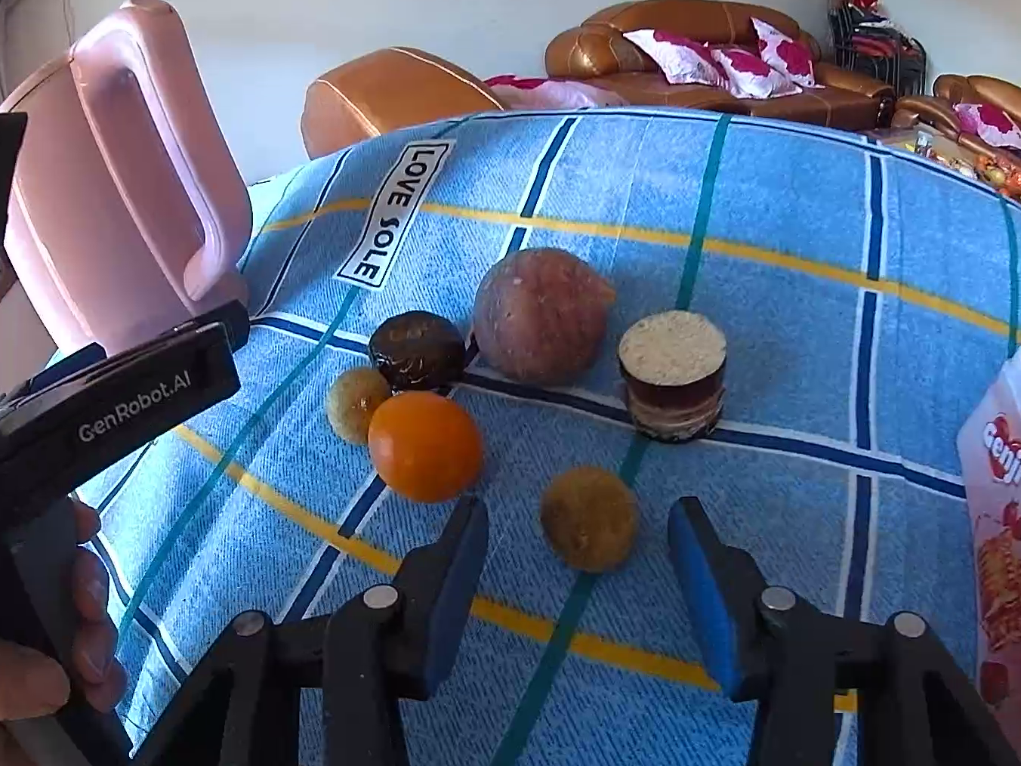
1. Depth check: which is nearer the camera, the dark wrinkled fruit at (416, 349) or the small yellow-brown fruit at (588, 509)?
small yellow-brown fruit
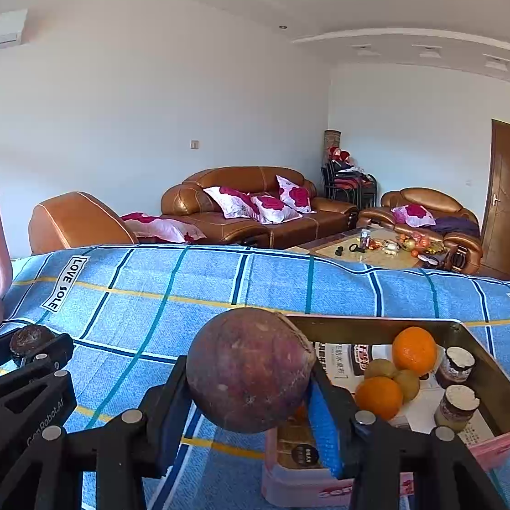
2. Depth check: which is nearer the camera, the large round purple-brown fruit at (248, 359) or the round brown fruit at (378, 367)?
large round purple-brown fruit
